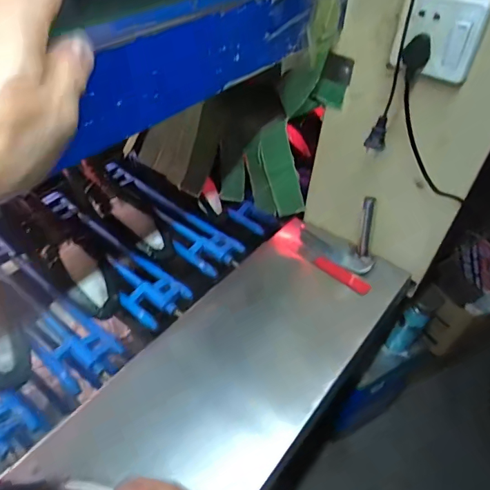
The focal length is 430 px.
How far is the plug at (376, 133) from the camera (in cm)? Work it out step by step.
Edge pixels: (381, 115), (377, 152)
Real size ≈ 4.6 cm
Size in pixels = √((381 - 377)² + (152 - 115)²) = 37 px
Distance from the camera = focal length · real size / size in pixels = 430 · 4.6 / 37 = 53.5 cm
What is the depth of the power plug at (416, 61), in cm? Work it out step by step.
Edge pixels: (430, 42), (404, 77)
Real size ≈ 5.3 cm
Size in pixels = √((430 - 404)² + (77 - 42)²) = 44 px
Distance from the camera = focal length · real size / size in pixels = 430 · 5.3 / 44 = 51.8 cm
